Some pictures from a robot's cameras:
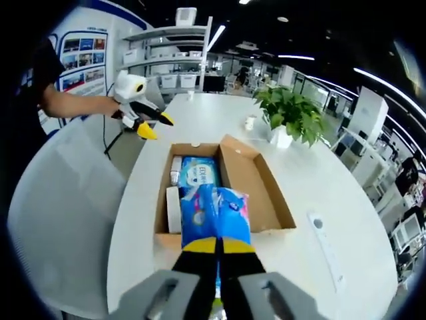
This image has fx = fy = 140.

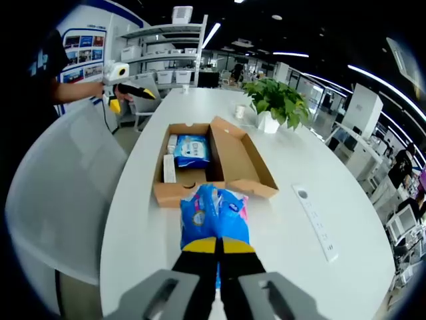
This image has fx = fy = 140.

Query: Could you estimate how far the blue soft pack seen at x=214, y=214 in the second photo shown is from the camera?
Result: 126 millimeters.
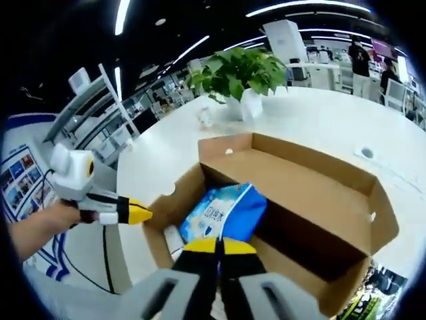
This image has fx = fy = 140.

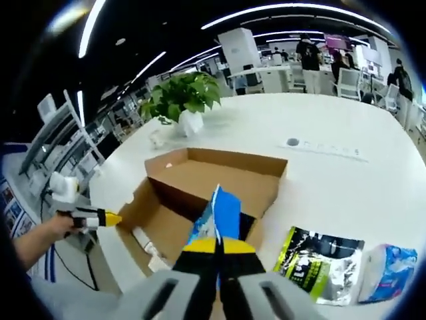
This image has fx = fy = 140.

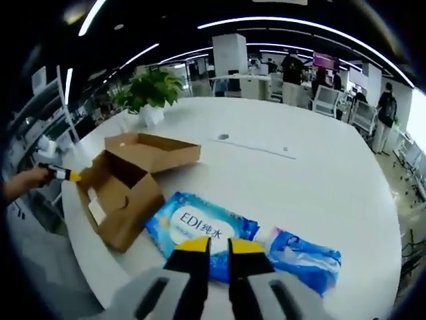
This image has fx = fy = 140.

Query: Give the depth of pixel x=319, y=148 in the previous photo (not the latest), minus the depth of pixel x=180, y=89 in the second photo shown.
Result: -1035 millimeters.
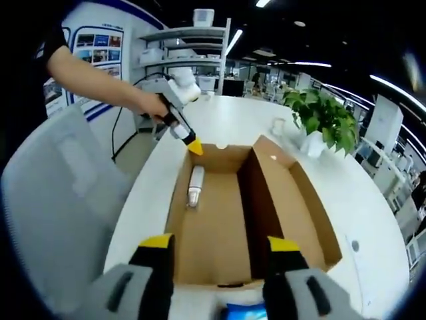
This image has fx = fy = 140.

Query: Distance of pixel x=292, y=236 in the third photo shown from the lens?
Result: 148 millimeters.
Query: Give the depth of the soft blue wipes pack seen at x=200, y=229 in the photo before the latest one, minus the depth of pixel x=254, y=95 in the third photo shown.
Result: -276 millimeters.
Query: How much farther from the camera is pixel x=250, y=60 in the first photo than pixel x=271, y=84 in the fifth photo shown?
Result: 2187 millimeters.
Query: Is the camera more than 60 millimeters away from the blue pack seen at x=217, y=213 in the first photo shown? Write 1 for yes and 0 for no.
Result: 1
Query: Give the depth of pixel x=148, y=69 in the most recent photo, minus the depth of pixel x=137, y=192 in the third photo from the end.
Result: 1546 millimeters.
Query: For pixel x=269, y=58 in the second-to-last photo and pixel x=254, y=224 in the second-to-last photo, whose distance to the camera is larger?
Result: Pixel x=269, y=58 in the second-to-last photo.
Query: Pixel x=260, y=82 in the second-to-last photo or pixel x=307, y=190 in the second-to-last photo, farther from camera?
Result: Pixel x=260, y=82 in the second-to-last photo.
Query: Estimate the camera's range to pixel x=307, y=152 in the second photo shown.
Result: 661 millimeters.
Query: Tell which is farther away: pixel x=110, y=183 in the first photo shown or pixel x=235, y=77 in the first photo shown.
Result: Pixel x=235, y=77 in the first photo shown.
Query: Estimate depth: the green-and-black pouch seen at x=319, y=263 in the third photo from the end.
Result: 141 millimeters.
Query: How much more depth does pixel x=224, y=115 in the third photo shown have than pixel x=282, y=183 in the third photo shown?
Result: 477 millimeters.
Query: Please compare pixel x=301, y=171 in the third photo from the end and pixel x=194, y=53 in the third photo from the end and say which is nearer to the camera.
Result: Pixel x=301, y=171 in the third photo from the end.
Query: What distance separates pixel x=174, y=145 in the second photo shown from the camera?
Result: 443 millimeters.
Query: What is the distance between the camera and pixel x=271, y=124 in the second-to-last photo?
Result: 537 millimeters.
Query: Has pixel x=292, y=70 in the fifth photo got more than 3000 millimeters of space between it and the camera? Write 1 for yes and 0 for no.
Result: 0
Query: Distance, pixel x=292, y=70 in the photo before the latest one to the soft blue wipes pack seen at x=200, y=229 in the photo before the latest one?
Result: 2797 millimeters.
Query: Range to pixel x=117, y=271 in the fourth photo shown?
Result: 236 millimeters.
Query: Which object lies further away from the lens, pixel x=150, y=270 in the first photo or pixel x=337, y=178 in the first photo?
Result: Pixel x=337, y=178 in the first photo.
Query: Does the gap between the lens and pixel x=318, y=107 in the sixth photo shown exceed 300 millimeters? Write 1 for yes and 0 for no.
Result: 1
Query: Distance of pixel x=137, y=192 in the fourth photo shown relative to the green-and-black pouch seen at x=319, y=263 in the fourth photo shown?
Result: 409 millimeters.
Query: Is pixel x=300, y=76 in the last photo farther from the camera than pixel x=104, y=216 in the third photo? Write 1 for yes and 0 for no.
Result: 1
